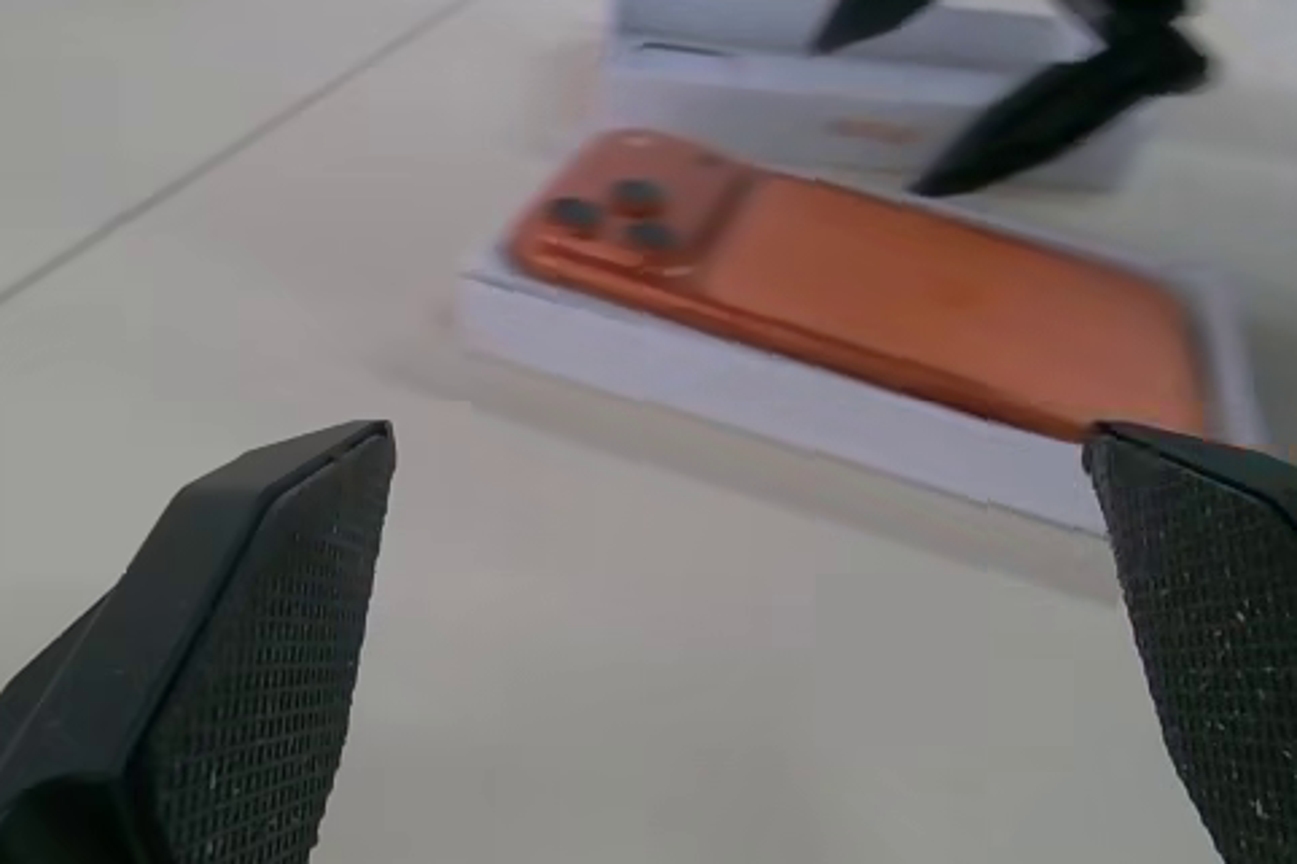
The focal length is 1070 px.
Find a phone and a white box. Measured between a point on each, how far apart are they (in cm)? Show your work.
Phone: pixel (916, 302), depth ≈ 24.3 cm
White box: pixel (711, 63), depth ≈ 37.9 cm
Difference across the image ≈ 10.1 cm
Depth difference = 37.9 - 24.3 = 13.6 cm
Straight-line distance = √(difference across the image² + depth difference²) = √(10.1² + 13.6²) = 16.9 cm
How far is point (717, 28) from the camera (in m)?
0.389
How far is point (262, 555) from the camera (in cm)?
7.2
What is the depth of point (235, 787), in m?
0.066
